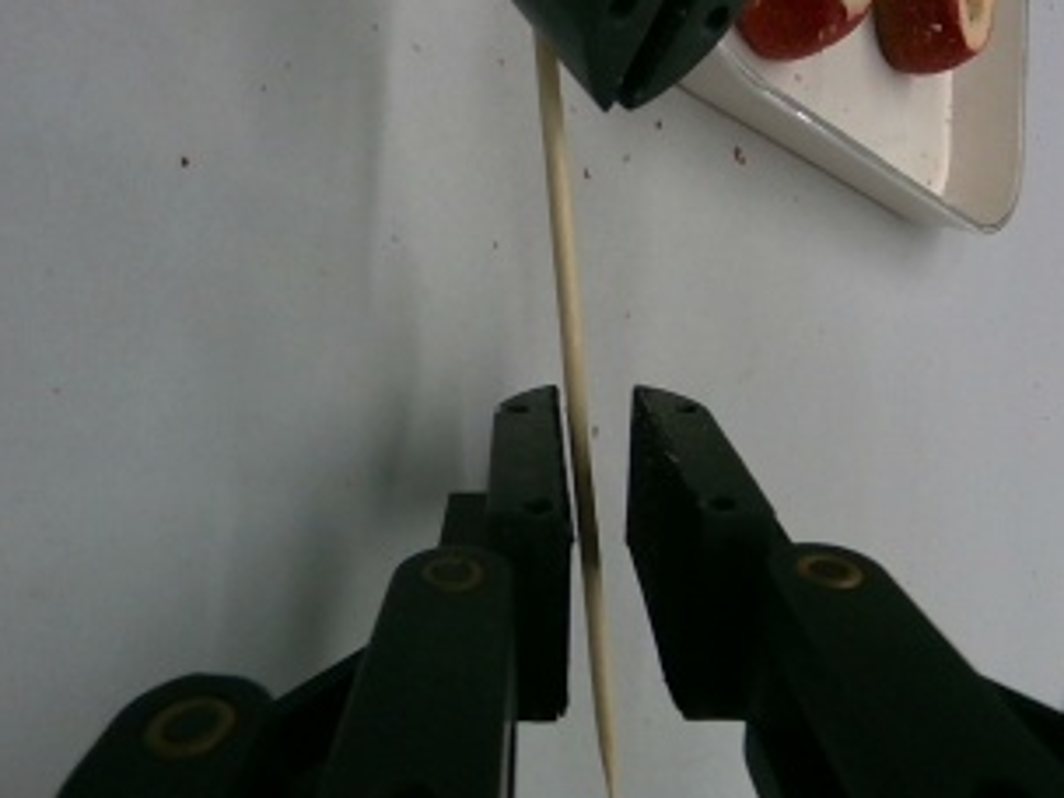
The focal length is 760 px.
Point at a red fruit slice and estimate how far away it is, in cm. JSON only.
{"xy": [950, 22], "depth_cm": 17.9}
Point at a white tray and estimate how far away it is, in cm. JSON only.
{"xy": [915, 138], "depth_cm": 20.5}
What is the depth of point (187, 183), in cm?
9.2
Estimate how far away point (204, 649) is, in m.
0.09
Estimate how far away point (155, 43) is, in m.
0.09
